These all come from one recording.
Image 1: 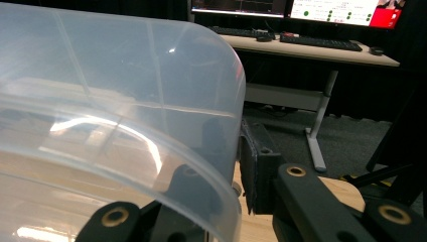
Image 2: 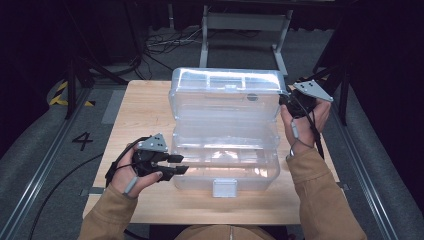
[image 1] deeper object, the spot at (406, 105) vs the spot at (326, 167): the spot at (326, 167)
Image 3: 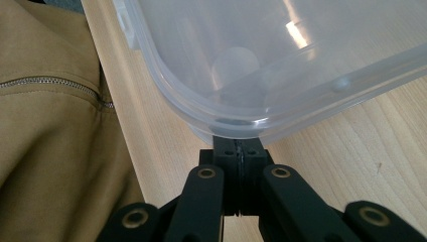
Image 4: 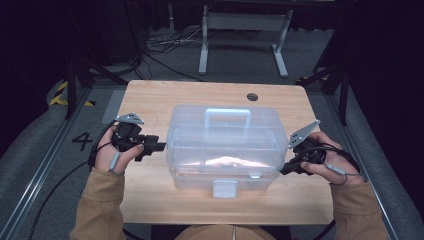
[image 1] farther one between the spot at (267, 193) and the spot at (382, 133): the spot at (382, 133)
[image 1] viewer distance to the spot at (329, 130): 1.87 m
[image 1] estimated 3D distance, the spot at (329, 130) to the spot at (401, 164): 0.78 m
